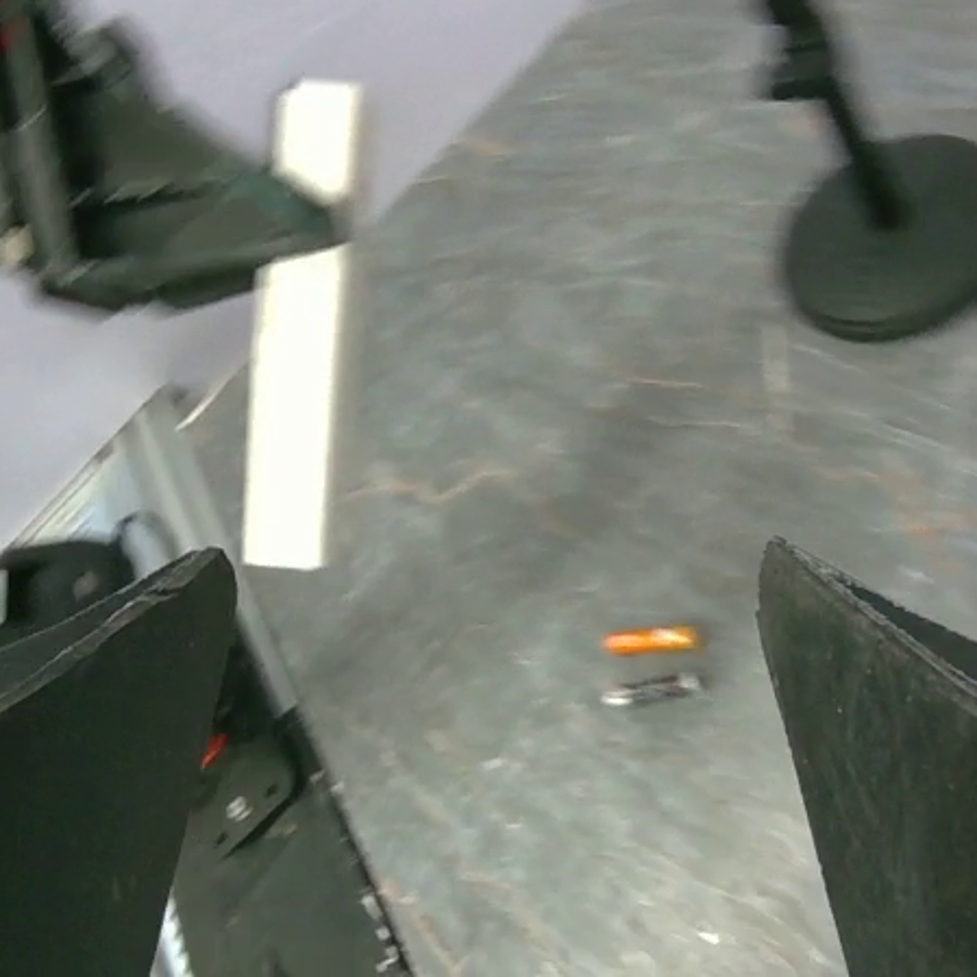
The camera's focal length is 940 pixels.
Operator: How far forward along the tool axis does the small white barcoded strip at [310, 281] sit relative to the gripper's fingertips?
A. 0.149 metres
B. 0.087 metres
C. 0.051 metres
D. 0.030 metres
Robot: A. 0.149 metres
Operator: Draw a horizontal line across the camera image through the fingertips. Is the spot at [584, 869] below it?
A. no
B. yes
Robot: B. yes
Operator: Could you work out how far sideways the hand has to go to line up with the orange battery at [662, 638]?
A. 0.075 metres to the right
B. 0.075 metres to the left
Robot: A. 0.075 metres to the right
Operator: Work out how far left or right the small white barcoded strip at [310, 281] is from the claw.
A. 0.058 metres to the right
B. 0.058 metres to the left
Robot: B. 0.058 metres to the left
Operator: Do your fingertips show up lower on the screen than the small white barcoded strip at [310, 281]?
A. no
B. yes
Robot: B. yes
